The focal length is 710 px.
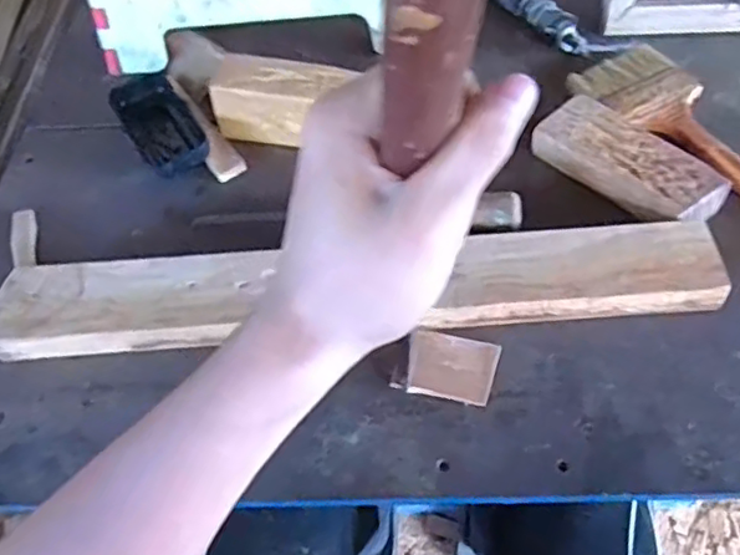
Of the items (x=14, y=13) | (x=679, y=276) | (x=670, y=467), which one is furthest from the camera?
(x=14, y=13)

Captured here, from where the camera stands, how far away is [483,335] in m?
0.462

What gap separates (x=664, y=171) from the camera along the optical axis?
49.8cm

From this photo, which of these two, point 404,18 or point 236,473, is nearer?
point 404,18

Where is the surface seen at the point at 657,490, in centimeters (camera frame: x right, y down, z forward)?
(16.5, 12.2, 39.8)

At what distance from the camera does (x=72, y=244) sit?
542mm

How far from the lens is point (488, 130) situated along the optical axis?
223 mm

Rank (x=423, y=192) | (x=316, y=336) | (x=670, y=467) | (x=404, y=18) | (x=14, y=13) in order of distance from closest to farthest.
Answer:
(x=404, y=18), (x=423, y=192), (x=316, y=336), (x=670, y=467), (x=14, y=13)

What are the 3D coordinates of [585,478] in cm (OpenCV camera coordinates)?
(12.4, 11.6, 40.4)

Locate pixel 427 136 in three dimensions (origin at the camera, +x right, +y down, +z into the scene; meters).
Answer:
(0.017, -0.043, 0.214)

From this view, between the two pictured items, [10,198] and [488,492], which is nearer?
[488,492]

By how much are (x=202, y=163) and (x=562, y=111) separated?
285 millimetres

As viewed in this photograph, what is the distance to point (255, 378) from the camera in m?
0.261

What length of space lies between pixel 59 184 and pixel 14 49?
1091 millimetres

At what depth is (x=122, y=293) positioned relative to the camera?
0.481 meters

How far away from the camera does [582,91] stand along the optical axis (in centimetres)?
56.2

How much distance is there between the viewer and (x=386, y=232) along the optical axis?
0.748 ft

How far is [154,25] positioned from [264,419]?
46.5cm

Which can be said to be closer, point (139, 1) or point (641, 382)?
point (641, 382)

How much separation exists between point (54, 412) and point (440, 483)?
250 mm

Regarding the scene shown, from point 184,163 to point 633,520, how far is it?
44.8 cm

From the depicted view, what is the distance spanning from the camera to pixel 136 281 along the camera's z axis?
48.8 cm

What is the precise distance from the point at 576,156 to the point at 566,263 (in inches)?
4.05
